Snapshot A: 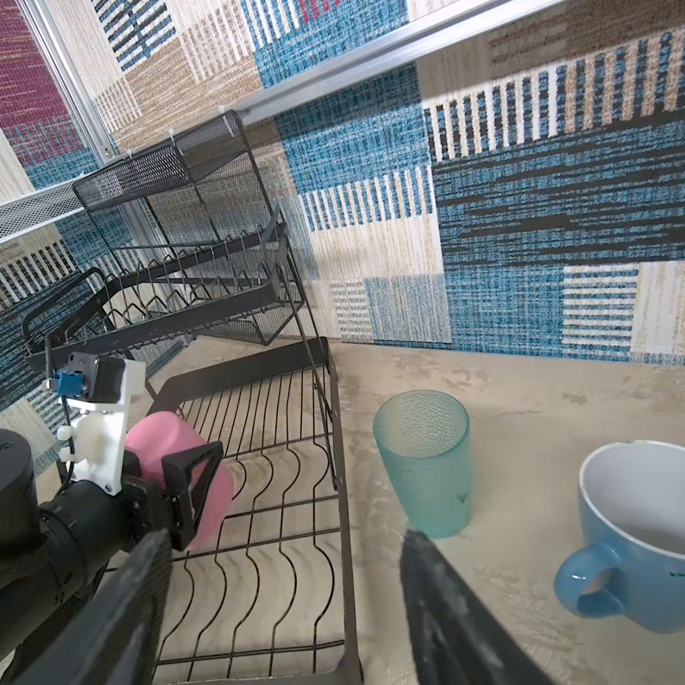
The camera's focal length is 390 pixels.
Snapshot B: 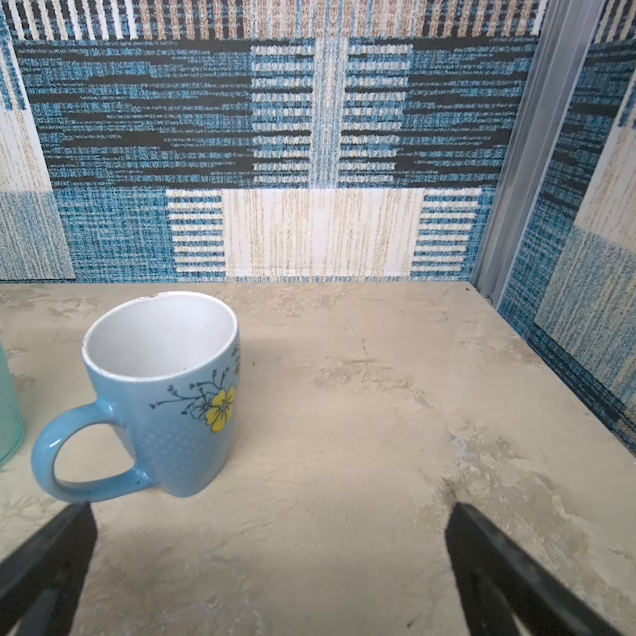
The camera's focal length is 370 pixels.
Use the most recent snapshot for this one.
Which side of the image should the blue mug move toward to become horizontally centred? right
